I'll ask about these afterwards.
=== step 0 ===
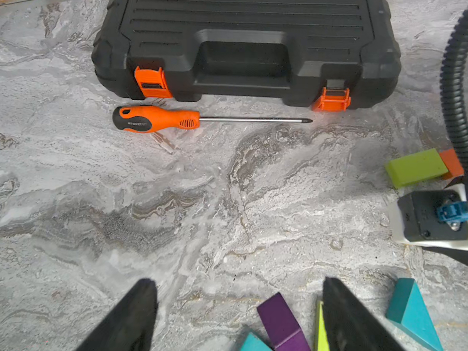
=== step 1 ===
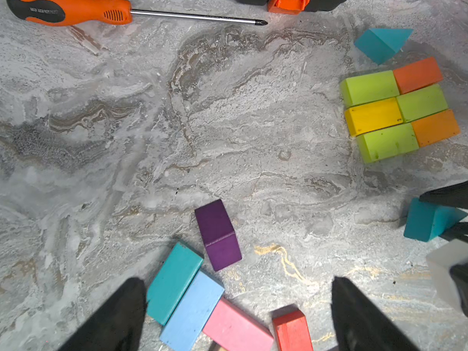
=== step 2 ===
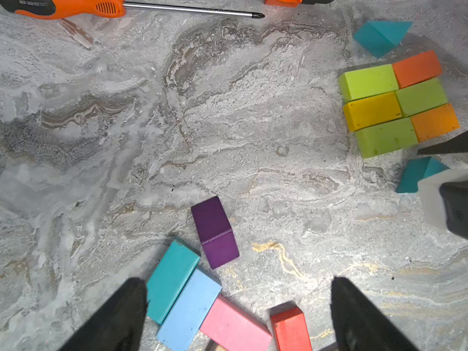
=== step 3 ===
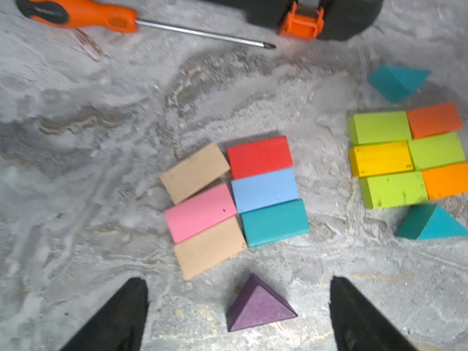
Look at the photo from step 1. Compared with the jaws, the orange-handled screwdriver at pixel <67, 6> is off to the left.
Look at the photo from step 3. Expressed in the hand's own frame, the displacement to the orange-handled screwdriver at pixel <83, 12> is 5.9 inches to the left, 3.3 inches up and 8.5 inches forward.
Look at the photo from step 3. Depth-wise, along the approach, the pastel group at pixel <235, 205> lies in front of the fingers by 5.1 inches.
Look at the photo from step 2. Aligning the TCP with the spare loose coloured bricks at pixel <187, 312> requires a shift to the left.
